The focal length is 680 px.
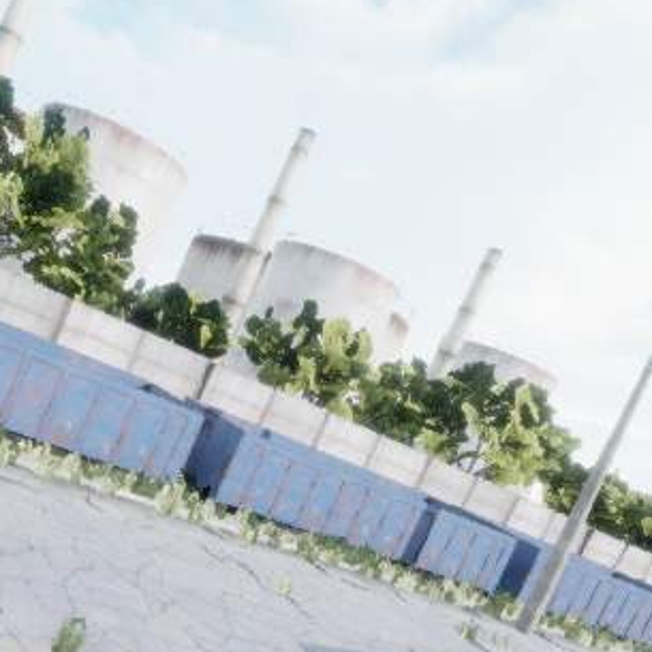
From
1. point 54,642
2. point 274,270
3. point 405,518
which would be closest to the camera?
point 54,642

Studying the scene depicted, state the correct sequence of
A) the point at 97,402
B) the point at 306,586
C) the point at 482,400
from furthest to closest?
the point at 482,400 → the point at 97,402 → the point at 306,586

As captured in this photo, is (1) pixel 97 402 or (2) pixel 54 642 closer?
(2) pixel 54 642

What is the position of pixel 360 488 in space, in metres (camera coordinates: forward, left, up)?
(20.77, -0.93, -4.96)

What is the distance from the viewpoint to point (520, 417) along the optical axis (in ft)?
126

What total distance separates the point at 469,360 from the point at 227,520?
64315mm

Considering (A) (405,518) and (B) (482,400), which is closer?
(A) (405,518)

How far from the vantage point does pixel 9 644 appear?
6474mm

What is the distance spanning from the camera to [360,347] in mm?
31233

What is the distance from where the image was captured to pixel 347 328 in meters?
31.6

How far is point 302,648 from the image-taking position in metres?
10.7

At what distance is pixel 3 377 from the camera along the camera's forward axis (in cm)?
1466

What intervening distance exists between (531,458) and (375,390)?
496 inches

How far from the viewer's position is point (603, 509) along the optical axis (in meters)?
40.1

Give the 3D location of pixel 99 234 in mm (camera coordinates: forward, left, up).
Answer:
(25412, 8680, 3467)

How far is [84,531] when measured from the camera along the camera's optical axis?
11.2 meters

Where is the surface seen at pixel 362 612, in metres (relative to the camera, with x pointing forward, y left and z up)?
(14.71, -0.74, -6.25)

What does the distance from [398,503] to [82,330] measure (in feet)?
38.8

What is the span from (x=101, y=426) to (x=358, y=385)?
17.1 m

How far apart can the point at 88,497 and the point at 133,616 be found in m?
5.06

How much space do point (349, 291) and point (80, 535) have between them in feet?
179

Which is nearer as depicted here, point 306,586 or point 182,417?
point 306,586

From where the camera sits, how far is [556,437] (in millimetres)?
38583
